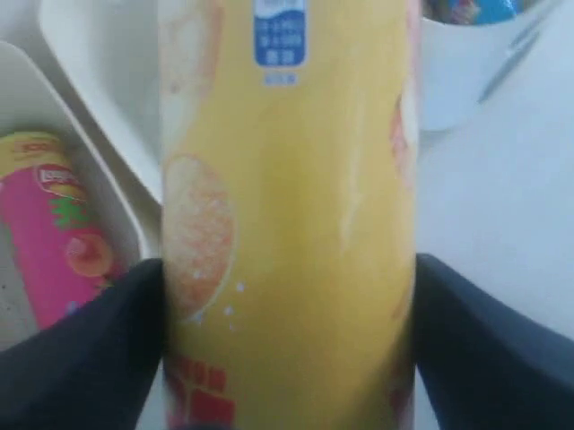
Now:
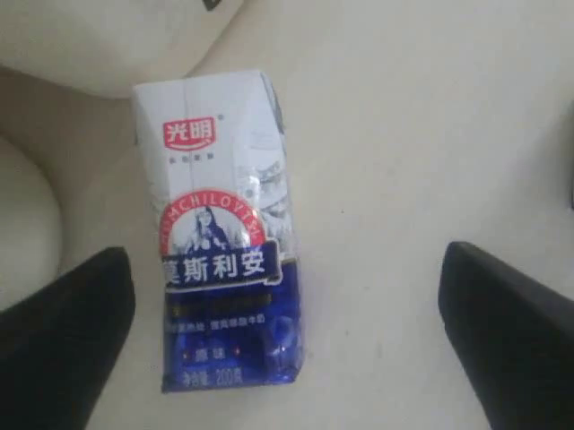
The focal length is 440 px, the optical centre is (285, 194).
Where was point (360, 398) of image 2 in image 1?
out of view
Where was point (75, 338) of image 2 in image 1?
on the gripper
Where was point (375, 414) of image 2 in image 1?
out of view
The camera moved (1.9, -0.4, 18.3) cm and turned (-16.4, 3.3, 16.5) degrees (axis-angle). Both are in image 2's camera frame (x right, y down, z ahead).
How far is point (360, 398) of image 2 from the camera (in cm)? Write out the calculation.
In image 1: out of view, so can't triangulate
Depth: about 18.1 cm
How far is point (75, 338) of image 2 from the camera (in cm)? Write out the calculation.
In image 1: it moves with the camera, so can't triangulate
Depth: about 8.4 cm
